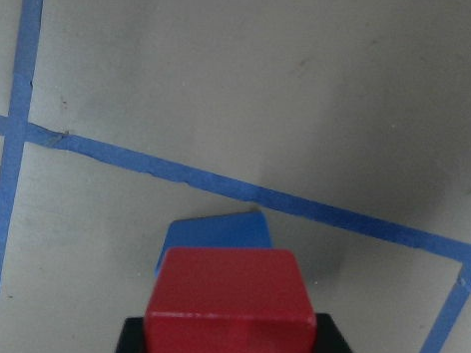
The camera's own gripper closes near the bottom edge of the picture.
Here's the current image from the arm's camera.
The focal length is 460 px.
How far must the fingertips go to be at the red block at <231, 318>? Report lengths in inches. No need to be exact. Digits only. 1
